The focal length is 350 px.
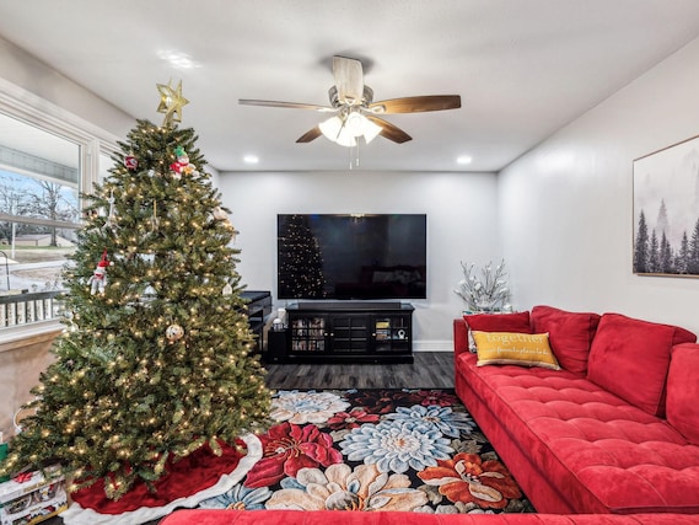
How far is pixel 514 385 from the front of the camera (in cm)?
219

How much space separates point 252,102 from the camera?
79.0 inches

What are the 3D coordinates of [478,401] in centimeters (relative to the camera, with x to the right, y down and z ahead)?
(95, 102, 250)

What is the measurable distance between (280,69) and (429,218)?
3074mm

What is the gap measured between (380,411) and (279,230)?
8.95ft

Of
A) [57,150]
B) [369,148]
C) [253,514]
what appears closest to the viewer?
[253,514]

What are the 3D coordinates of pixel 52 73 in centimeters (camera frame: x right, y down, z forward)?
(-192, -122, 232)

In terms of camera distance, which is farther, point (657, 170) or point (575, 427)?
point (657, 170)

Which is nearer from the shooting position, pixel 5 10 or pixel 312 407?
pixel 5 10

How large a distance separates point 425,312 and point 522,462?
304cm

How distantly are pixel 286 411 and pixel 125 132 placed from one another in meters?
2.73

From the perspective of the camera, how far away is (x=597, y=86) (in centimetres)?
237

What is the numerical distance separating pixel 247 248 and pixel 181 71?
2826mm

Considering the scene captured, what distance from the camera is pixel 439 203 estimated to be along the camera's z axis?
4814 mm

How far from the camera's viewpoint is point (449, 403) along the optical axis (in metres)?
3.03

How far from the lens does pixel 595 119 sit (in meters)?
2.68

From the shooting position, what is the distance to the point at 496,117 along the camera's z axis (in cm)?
294

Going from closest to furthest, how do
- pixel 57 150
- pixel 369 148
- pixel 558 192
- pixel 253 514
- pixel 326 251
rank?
1. pixel 253 514
2. pixel 57 150
3. pixel 558 192
4. pixel 369 148
5. pixel 326 251

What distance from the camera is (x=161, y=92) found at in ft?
6.78

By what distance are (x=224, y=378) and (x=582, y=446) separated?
1.96m

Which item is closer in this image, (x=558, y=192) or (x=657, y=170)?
(x=657, y=170)

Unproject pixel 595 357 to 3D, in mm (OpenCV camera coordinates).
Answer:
(1618, 622, 2216)

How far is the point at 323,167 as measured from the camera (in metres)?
4.64
